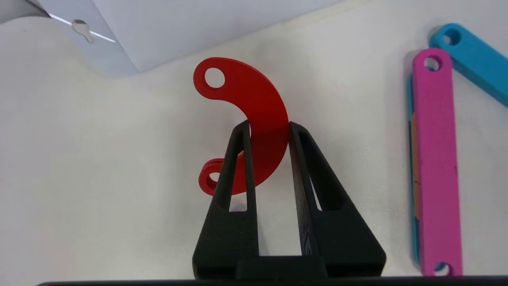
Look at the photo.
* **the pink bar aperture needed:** 20mm
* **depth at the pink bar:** 143mm
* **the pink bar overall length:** 118mm
